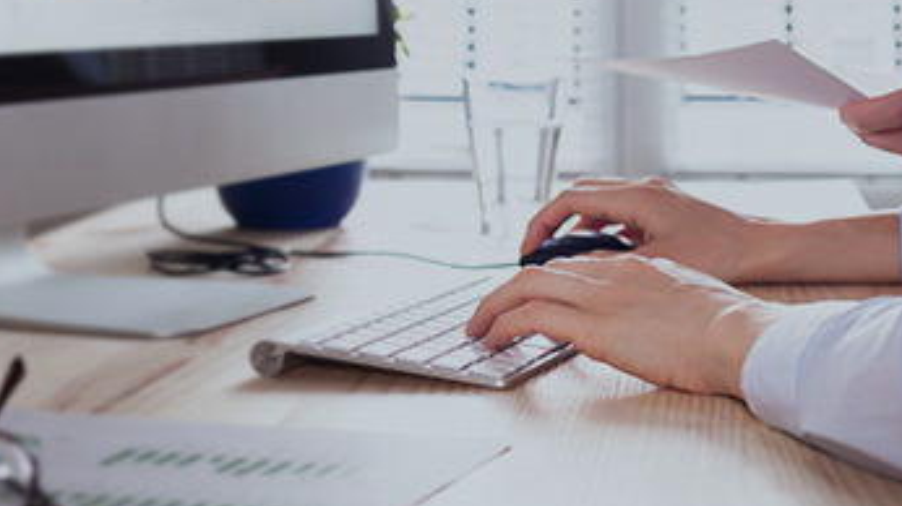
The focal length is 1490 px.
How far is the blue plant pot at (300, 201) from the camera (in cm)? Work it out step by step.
Edge pixels: (218, 196), (366, 168)
Real size ≈ 15.9 cm
Apparent size = √((366 - 218)² + (196 - 168)²) = 151 px
Depth = focal length · real size / apparent size = 1490 · 15.9 / 151 = 156.9 cm
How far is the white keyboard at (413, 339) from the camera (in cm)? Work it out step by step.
Edge pixels: (249, 357), (574, 351)
Real size ≈ 20.6 cm
Apparent size = √((574 - 249)² + (357 - 351)²) = 325 px
Depth = focal length · real size / apparent size = 1490 · 20.6 / 325 = 94.4 cm
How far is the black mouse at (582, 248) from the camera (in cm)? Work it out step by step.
Edge pixels: (519, 260), (631, 242)
Real size ≈ 9.1 cm
Apparent size = √((631 - 519)² + (260 - 242)²) = 113 px
Depth = focal length · real size / apparent size = 1490 · 9.1 / 113 = 120.0 cm
